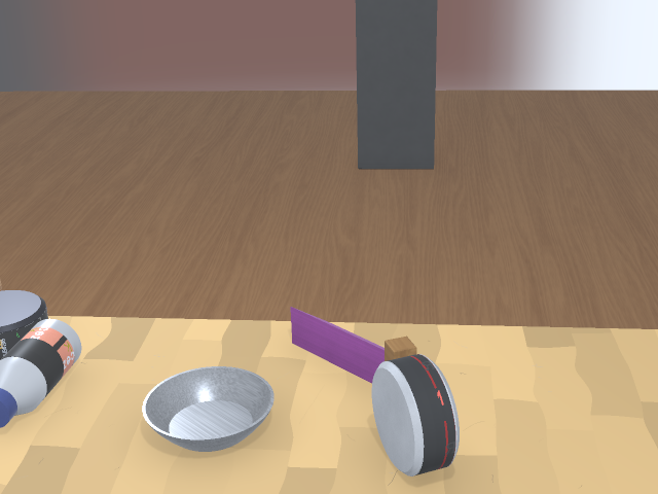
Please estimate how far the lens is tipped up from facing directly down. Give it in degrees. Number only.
66
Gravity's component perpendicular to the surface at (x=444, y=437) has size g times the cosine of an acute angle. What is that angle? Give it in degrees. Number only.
82
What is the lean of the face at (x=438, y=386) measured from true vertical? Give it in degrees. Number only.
58
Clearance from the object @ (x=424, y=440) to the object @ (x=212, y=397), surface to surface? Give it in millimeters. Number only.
80
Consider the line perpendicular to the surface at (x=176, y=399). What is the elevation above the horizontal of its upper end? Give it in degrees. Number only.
41
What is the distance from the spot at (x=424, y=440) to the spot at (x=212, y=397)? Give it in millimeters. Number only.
214
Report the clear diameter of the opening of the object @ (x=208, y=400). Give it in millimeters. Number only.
100
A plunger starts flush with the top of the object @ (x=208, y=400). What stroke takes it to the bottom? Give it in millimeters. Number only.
22
